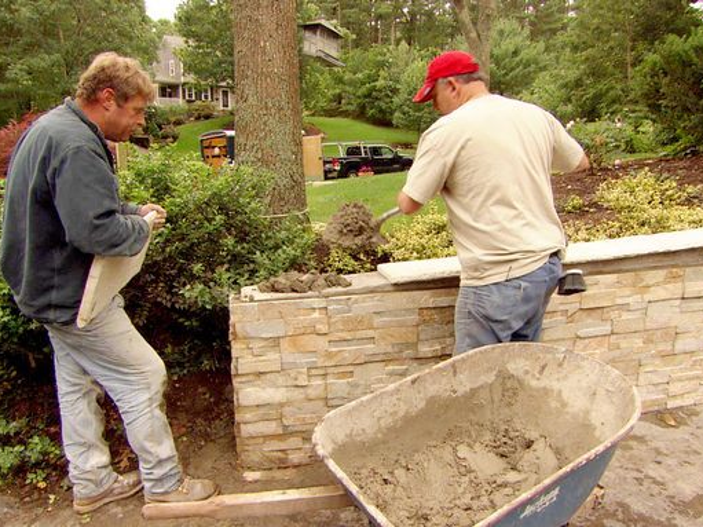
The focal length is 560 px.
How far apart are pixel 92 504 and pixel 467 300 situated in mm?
2092

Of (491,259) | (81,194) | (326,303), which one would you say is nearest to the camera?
(81,194)

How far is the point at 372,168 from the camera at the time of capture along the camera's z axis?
22.8 meters

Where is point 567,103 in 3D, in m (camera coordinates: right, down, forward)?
(8.53, -6.32, 22.70)

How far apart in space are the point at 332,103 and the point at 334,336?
145ft

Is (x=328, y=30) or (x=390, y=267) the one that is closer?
(x=390, y=267)

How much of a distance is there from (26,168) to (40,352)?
1.34 metres

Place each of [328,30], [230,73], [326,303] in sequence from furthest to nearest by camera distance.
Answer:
[328,30], [230,73], [326,303]

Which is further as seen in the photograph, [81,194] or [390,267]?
[390,267]

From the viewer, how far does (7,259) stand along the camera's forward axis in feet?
7.82

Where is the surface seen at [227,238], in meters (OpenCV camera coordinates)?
(-0.74, -0.15, 3.36)

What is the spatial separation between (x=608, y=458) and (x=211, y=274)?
220 cm

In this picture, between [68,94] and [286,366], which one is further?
[68,94]

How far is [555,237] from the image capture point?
267 cm

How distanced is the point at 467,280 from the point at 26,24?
2672cm

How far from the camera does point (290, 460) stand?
3227mm

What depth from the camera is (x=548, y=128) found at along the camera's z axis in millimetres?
2739

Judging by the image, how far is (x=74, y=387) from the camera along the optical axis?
265 centimetres

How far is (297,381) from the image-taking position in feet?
10.2

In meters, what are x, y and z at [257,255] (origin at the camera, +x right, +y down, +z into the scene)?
(-0.57, -0.05, 3.40)

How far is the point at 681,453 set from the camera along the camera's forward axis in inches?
130

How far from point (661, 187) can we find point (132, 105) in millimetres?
5134

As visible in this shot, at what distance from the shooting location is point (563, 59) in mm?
26930
